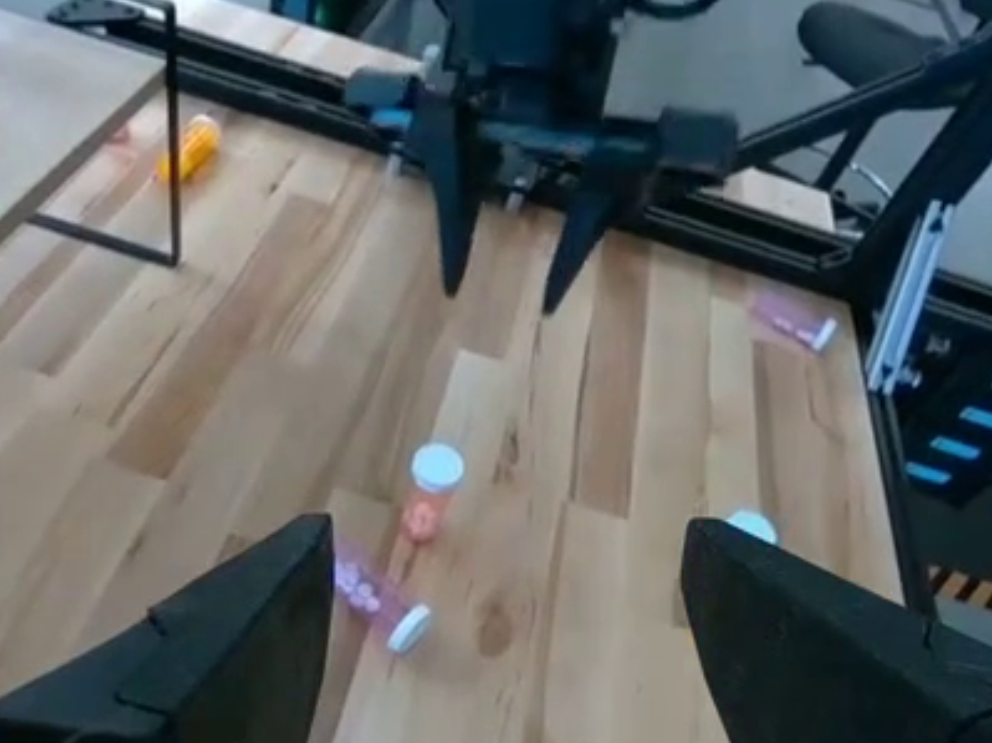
Gripper needs to go left or right to reach the pink medicine bottle @ (436,460)?
A. left
B. right
A.
